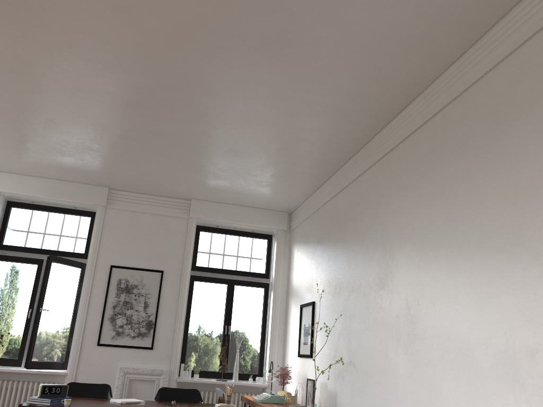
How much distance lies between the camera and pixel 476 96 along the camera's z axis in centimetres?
386

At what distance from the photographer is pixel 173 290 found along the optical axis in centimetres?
814

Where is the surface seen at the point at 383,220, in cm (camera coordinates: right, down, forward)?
(124, 8, 520)

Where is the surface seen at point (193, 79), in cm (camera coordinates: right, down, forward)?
(-79, -136, 476)

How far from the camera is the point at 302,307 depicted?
7576mm

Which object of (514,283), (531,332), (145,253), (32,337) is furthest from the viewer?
(145,253)

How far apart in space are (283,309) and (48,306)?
12.8 feet

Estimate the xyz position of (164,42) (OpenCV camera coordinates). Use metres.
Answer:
(-0.96, -1.54, 4.22)

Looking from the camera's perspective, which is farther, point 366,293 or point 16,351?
point 16,351

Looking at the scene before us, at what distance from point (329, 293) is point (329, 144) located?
206cm

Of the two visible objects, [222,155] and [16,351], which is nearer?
[222,155]

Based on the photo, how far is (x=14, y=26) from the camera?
4.15m

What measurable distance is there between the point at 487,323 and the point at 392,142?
242 centimetres

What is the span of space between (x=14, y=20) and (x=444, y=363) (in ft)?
15.2

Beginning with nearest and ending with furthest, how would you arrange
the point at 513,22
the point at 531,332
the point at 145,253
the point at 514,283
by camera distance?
1. the point at 531,332
2. the point at 514,283
3. the point at 513,22
4. the point at 145,253

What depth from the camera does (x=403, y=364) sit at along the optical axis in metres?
4.40

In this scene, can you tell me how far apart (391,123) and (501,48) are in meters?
1.74

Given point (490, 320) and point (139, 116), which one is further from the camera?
point (139, 116)

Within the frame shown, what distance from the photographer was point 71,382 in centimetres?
612

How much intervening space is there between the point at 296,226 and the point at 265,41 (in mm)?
4790

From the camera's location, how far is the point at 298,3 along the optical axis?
3.64 metres

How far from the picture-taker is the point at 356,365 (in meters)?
5.36

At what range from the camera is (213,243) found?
8821 millimetres
